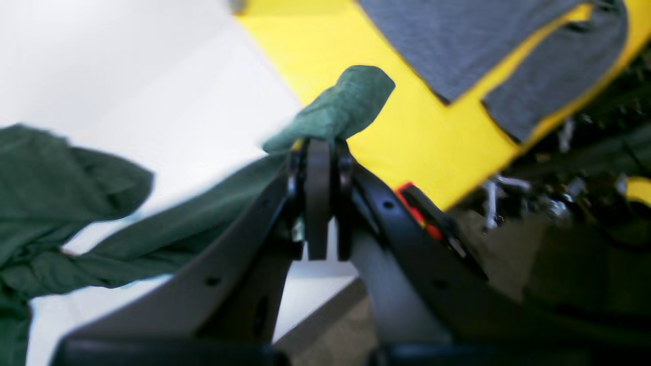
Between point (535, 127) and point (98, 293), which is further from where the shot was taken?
point (535, 127)
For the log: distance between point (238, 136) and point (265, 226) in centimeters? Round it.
31
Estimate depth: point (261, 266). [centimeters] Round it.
7
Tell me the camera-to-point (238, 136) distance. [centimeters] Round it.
36
